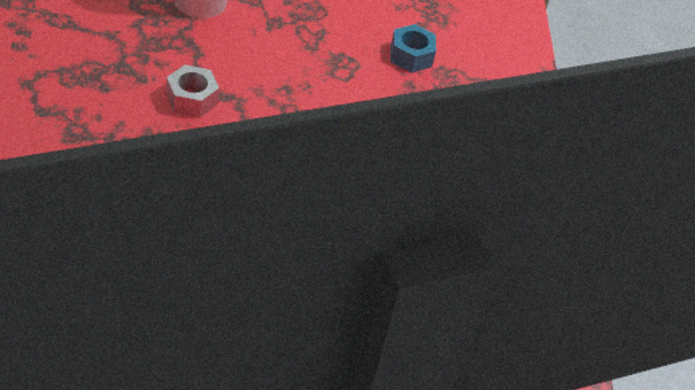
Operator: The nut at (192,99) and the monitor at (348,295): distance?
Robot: Approximately 17.4 inches.
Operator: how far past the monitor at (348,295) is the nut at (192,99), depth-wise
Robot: Something like 15.9 inches.
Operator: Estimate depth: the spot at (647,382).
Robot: Looks like 70.0 inches.
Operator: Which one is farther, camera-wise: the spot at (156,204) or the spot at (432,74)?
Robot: That's the spot at (432,74).
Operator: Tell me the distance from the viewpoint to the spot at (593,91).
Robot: Its depth is about 25.7 inches.
